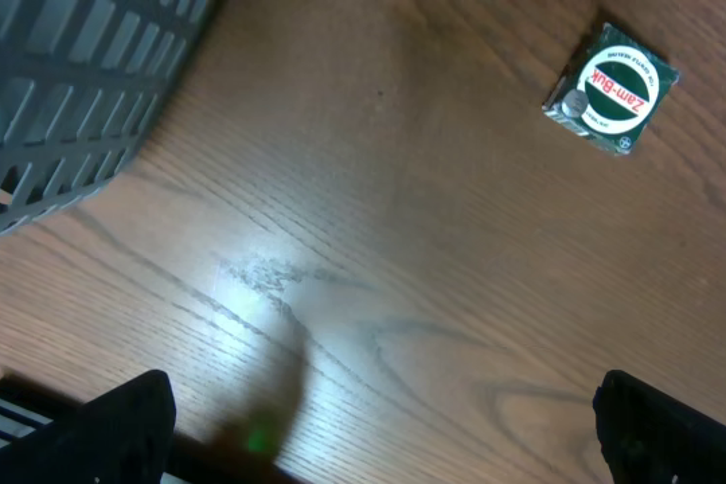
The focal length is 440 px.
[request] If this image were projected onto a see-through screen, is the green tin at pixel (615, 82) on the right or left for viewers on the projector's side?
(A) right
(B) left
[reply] (A)
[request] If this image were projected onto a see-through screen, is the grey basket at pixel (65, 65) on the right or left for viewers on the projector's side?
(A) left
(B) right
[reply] (A)
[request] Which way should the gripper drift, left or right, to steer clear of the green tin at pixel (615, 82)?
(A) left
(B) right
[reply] (A)
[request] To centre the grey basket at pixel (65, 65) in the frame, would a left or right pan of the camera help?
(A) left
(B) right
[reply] (A)
